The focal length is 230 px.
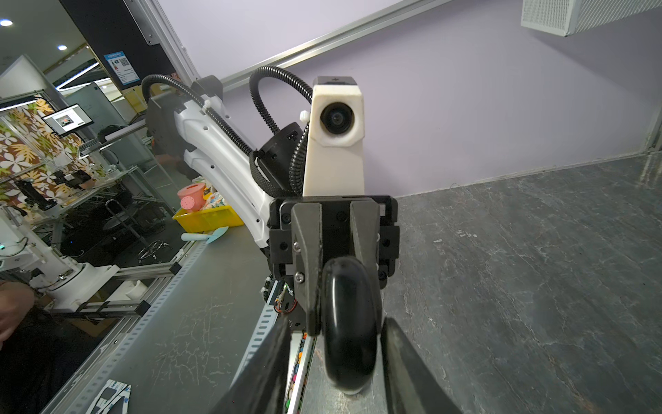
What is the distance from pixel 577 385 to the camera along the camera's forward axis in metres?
0.263

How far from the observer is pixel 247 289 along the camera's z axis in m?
0.554

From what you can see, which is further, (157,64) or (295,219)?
(157,64)

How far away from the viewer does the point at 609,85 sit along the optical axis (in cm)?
47.3

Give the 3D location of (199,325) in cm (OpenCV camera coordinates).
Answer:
(-30.4, 26.6, 52.0)

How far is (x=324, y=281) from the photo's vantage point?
0.314ft

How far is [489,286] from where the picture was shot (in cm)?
37.7

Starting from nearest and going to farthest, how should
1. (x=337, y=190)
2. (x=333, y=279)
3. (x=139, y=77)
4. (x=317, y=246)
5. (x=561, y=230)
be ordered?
(x=333, y=279) → (x=317, y=246) → (x=337, y=190) → (x=561, y=230) → (x=139, y=77)

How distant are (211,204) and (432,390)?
33.63 inches

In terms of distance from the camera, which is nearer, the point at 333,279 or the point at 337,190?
the point at 333,279

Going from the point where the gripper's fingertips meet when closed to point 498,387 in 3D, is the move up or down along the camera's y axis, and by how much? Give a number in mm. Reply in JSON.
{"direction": "down", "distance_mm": 166}

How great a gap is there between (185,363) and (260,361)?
54.0cm

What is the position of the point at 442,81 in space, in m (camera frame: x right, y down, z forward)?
(0.238, -0.244, 0.515)

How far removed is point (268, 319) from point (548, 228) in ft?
1.817

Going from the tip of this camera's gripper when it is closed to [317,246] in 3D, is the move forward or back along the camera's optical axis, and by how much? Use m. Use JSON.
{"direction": "forward", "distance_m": 0.035}

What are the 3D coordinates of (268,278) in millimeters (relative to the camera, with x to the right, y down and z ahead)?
(-157, 176, 551)

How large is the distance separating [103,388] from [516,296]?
2.595ft

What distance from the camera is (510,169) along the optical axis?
0.582 meters

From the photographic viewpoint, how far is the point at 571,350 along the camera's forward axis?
287 mm

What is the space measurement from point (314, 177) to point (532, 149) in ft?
2.038

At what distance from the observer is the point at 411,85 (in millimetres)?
530

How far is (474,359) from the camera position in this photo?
0.312 metres

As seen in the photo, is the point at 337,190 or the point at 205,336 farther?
the point at 205,336

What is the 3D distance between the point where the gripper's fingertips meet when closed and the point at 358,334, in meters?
0.019

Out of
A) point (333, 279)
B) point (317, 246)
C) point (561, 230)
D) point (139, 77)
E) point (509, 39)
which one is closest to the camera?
point (333, 279)

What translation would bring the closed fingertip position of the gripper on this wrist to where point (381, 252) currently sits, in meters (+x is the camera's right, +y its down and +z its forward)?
(0.038, -0.011, 0.090)
